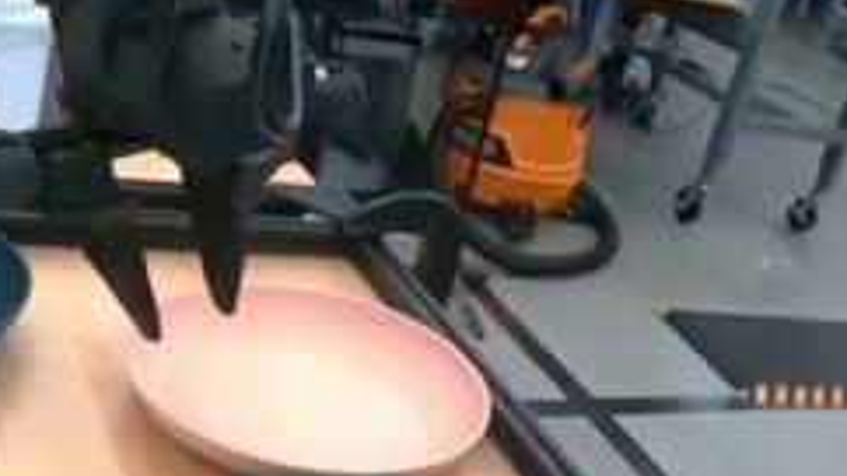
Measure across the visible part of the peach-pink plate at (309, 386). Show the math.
Real size ~ 18.9 cm
Edge pixels: (130, 375), (483, 390)
Size in the image = sqrt((483 - 130)**2 + (390 - 375)**2) = 353 px
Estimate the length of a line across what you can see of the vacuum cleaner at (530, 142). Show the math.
Real size ~ 46.9 cm
Edge pixels: (429, 155), (589, 136)
Size in the image = sqrt((589 - 429)**2 + (155 - 136)**2) = 161 px
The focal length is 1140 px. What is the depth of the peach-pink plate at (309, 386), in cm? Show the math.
Distance = focal length * real size / size in the image = 1140 * 18.9 / 353 = 61.0 cm
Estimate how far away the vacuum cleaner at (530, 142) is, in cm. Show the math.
Distance = focal length * real size / size in the image = 1140 * 46.9 / 161 = 332.1 cm
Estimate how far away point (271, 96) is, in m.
0.40
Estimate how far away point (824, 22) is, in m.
6.10
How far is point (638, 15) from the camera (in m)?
3.89
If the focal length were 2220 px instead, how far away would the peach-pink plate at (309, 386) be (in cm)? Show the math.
Distance = focal length * real size / size in the image = 2220 * 18.9 / 353 = 118.9 cm
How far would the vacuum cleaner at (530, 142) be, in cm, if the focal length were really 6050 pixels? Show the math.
Distance = focal length * real size / size in the image = 6050 * 46.9 / 161 = 1762.4 cm
